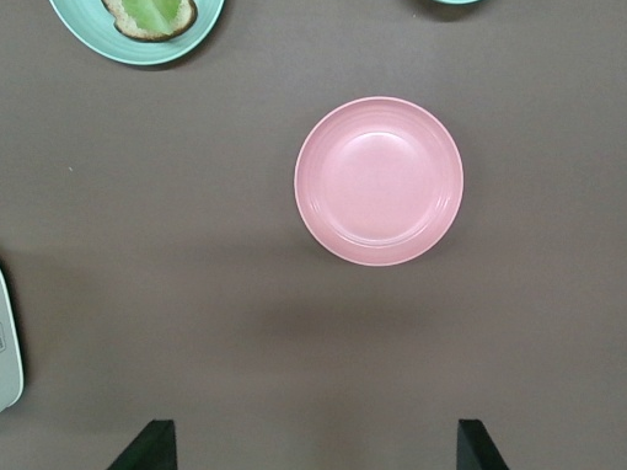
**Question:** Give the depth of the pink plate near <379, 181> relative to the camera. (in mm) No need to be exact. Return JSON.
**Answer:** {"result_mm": 577}

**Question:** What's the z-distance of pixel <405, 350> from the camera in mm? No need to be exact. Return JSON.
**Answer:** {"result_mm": 622}

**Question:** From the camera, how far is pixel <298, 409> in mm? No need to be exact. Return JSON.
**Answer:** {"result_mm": 651}

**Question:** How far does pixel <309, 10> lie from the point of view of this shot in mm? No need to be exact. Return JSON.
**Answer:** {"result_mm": 544}

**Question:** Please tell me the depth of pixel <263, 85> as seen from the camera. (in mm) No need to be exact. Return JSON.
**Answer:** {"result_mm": 565}

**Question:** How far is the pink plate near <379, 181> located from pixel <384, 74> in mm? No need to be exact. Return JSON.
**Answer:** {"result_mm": 124}

